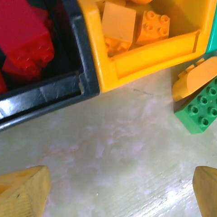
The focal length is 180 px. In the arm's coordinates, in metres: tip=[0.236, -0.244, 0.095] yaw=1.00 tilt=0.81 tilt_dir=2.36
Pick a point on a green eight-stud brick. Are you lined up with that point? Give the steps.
Green eight-stud brick: pixel (207, 106)
Going straight down, the gripper lands at: (103, 160)
Offset right in the image ≈ 0.105 m
Offset up in the image ≈ 0.057 m
Image right, in the arm's axes = (cos(yaw), sin(yaw)) = (cos(1.00), sin(1.00)) = (0.540, 0.841)
Image up, in the arm's axes = (-sin(yaw), cos(yaw)) = (-0.841, 0.540)
Move = offset right × image right + offset up × image up = 0.105 × (0.540, 0.841) + 0.057 × (-0.841, 0.540) = (0.009, 0.119) m
Goal = tip + move = (0.236, -0.244) + (0.009, 0.119) = (0.245, -0.125) m
Distance to move = √(0.009² + 0.119²) = 0.119 m
Lined up (within 0.02 m)? 0.119 ≥ 0.02, so no
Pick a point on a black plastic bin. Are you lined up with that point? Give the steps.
Black plastic bin: pixel (34, 101)
Going straight down, the gripper lands at: (103, 160)
Offset right in the image ≈ -0.058 m
Offset up in the image ≈ 0.042 m
Image right, in the arm's axes = (cos(yaw), sin(yaw)) = (cos(1.00), sin(1.00)) = (0.540, 0.841)
Image up, in the arm's axes = (-sin(yaw), cos(yaw)) = (-0.841, 0.540)
Move = offset right × image right + offset up × image up = -0.058 × (0.540, 0.841) + 0.042 × (-0.841, 0.540) = (-0.067, -0.026) m
Goal = tip + move = (0.236, -0.244) + (-0.067, -0.026) = (0.169, -0.270) m
Distance to move = √((-0.067)² + (-0.026)²) = 0.072 m
Lined up (within 0.02 m)? 0.072 ≥ 0.02, so no
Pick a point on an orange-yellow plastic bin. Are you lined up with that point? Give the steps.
Orange-yellow plastic bin: pixel (151, 54)
Going straight down, the gripper lands at: (103, 160)
Offset right in the image ≈ 0.034 m
Offset up in the image ≈ 0.093 m
Image right, in the arm's axes = (cos(yaw), sin(yaw)) = (cos(1.00), sin(1.00)) = (0.540, 0.841)
Image up, in the arm's axes = (-sin(yaw), cos(yaw)) = (-0.841, 0.540)
Move = offset right × image right + offset up × image up = 0.034 × (0.540, 0.841) + 0.093 × (-0.841, 0.540) = (-0.060, 0.079) m
Goal = tip + move = (0.236, -0.244) + (-0.060, 0.079) = (0.176, -0.165) m
Distance to move = √((-0.060)² + 0.079²) = 0.099 m
Lined up (within 0.02 m)? 0.099 ≥ 0.02, so no
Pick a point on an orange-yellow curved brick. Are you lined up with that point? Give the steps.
Orange-yellow curved brick: pixel (200, 77)
Going straight down, the gripper lands at: (103, 160)
Offset right in the image ≈ 0.092 m
Offset up in the image ≈ 0.083 m
Image right, in the arm's axes = (cos(yaw), sin(yaw)) = (cos(1.00), sin(1.00)) = (0.540, 0.841)
Image up, in the arm's axes = (-sin(yaw), cos(yaw)) = (-0.841, 0.540)
Move = offset right × image right + offset up × image up = 0.092 × (0.540, 0.841) + 0.083 × (-0.841, 0.540) = (-0.020, 0.122) m
Goal = tip + move = (0.236, -0.244) + (-0.020, 0.122) = (0.216, -0.122) m
Distance to move = √((-0.020)² + 0.122²) = 0.124 m
Lined up (within 0.02 m)? 0.124 ≥ 0.02, so no
